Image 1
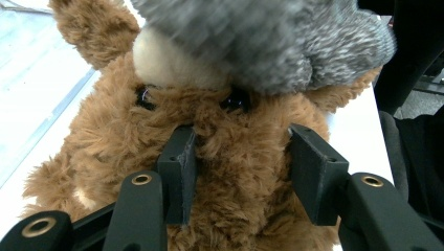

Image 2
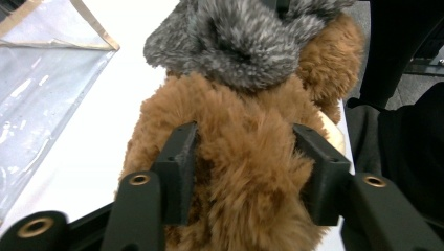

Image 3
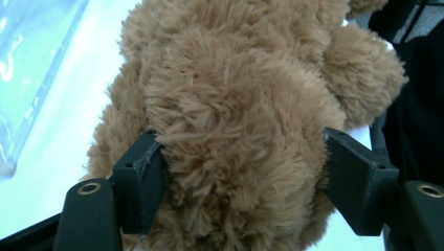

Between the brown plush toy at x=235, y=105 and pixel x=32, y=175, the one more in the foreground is the brown plush toy at x=235, y=105.
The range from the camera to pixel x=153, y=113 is 84 mm.
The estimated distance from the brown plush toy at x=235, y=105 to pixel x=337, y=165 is 42 mm.
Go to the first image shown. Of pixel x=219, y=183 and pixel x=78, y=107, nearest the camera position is pixel x=219, y=183.
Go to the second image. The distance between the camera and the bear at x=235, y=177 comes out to 77 mm.
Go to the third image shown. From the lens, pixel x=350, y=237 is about 164 mm away.
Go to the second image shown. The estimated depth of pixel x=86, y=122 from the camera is 253 mm.
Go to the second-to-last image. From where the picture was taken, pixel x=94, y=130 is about 247 mm away.
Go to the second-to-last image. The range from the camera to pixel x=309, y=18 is 126 mm.
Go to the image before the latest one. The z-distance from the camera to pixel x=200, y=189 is 83 mm.
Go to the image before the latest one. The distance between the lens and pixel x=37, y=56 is 325 mm.
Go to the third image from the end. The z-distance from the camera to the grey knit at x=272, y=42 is 86 mm.
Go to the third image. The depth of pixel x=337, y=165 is 81 mm.
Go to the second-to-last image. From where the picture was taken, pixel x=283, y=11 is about 123 mm away.
